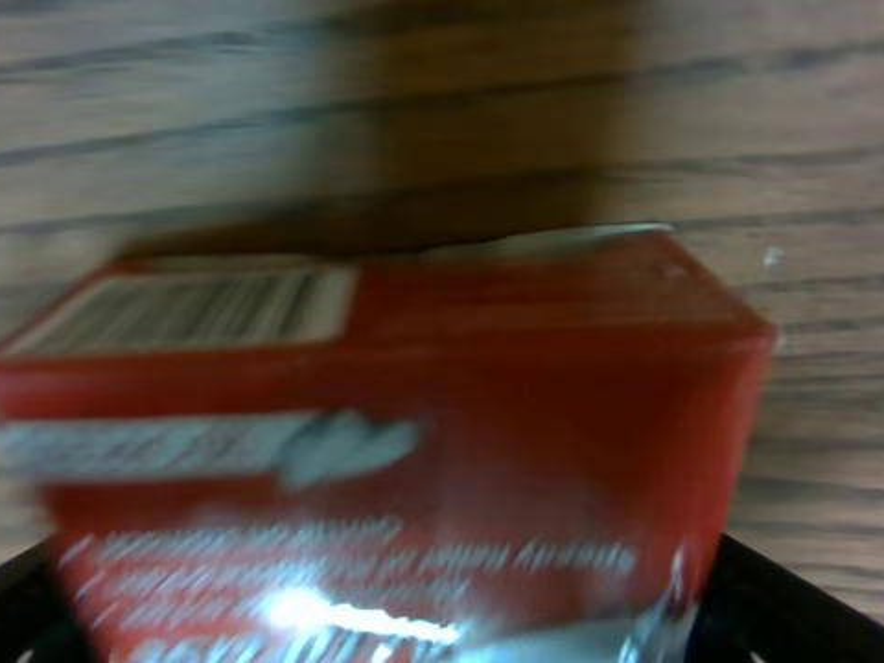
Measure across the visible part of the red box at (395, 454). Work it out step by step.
Real size ≈ 6.8 cm
Endpoints: (28, 475), (747, 434)
Size in the image = sqrt((747 - 28)^2 + (475 - 434)^2) = 720 px
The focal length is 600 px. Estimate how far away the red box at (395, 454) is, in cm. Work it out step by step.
Distance = focal length * real size / size in the image = 600 * 6.8 / 720 = 5.7 cm
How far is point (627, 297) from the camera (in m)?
0.06
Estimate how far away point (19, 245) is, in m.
0.08
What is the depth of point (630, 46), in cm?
6.4
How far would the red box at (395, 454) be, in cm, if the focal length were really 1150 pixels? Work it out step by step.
Distance = focal length * real size / size in the image = 1150 * 6.8 / 720 = 10.9 cm
